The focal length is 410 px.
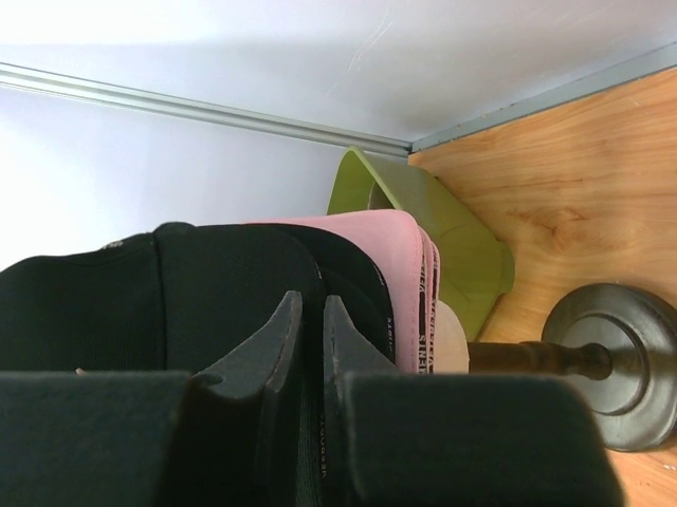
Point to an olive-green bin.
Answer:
(423, 222)

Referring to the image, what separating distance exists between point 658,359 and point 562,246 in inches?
6.48

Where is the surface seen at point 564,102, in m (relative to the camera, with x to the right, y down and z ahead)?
(0.281, -0.182, 0.500)

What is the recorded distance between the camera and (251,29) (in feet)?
1.545

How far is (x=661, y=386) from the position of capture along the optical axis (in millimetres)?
338

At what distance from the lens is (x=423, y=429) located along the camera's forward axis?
0.032 meters

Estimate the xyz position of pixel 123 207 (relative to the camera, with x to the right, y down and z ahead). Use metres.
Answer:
(-0.408, -0.083, 0.786)

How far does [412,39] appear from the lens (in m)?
0.450

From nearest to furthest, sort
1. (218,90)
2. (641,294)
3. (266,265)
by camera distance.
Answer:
(266,265)
(641,294)
(218,90)

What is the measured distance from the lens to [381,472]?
0.097 ft

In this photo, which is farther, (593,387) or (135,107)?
(135,107)

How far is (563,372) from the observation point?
1.212ft

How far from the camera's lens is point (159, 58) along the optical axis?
23.41 inches

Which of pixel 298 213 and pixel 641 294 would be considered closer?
pixel 641 294

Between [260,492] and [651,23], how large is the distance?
0.489 meters

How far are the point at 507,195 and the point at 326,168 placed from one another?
1.425ft

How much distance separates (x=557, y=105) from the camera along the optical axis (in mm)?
509

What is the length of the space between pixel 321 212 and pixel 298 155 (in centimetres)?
13.2
